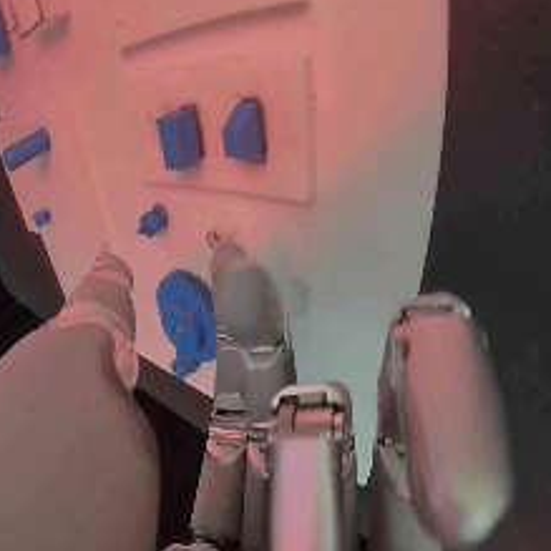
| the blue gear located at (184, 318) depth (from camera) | 0.22 metres |
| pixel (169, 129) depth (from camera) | 0.15 metres |
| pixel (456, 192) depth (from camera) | 0.13 metres |
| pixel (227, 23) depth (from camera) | 0.14 metres |
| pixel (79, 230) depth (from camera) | 0.27 metres |
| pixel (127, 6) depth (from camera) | 0.15 metres |
